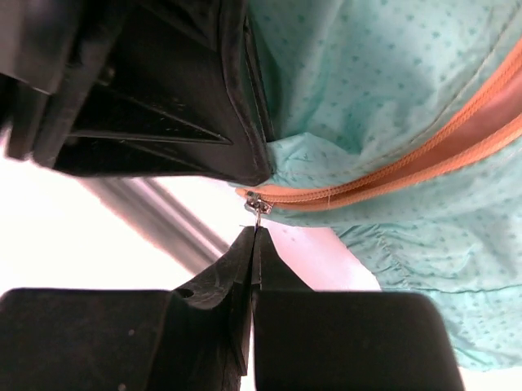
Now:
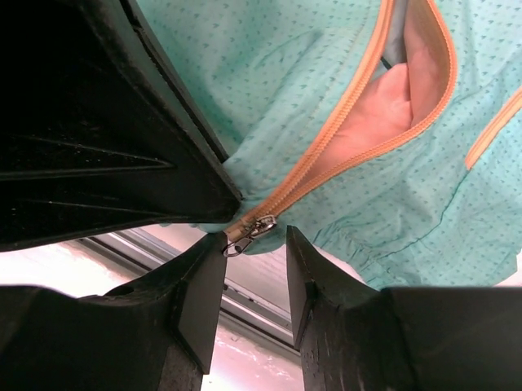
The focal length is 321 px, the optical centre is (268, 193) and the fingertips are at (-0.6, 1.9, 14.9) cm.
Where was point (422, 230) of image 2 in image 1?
[493, 282]
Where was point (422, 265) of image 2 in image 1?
[469, 318]
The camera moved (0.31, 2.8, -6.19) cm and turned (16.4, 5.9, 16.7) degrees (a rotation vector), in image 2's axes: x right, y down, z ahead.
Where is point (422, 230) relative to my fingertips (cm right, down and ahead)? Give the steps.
Match in image 1: (493, 282)
Lens distortion: small
Without the rotation = (493, 282) rotated by (-16.4, -5.9, -16.7) degrees = (494, 311)
Parallax in y = 311 - 230 = 81 px
Pixels from centre = 311 - 193 = 118 px
Depth = (focal length * move down - pixels from centre * move ahead) / parallax = (321 * 2.8 - 118 * (-6.19)) / 81 = (898.8 - (-730.42)) / 81 = 1629.22 / 81 = 20.1 cm
Right of the camera = (x - centre x) * depth / focal length = (422 - 268) * 20.1 / 321 = 9.6 cm
Down from the camera = (y - centre y) * depth / focal length = (230 - 193) * 20.1 / 321 = 2.3 cm
From the fingertips = (right, down, depth) - fingertips = (9.6, 2.3, 20.1) - (-0.6, 1.9, 14.9) = (10.2, 0.4, 5.2) cm
Would the fingertips close on that exact spot? no
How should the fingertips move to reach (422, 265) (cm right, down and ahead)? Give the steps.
Match in image 1: (469, 318)
Lens distortion: small
Without the rotation = (469, 318) rotated by (-16.4, -5.9, -16.7) degrees = (491, 358)
Parallax in y = 358 - 265 = 93 px
Pixels from centre = 358 - 193 = 165 px
Depth = (focal length * move down - pixels from centre * move ahead) / parallax = (321 * 2.8 - 165 * (-6.19)) / 93 = (898.8 - (-1021.35)) / 93 = 1920.15 / 93 = 20.6 cm
Right of the camera = (x - centre x) * depth / focal length = (422 - 268) * 20.6 / 321 = 9.9 cm
Down from the camera = (y - centre y) * depth / focal length = (265 - 193) * 20.6 / 321 = 4.6 cm
From the fingertips = (right, down, depth) - fingertips = (9.9, 4.6, 20.6) - (-0.6, 1.9, 14.9) = (10.5, 2.7, 5.7) cm
Would the fingertips close on that exact spot? no
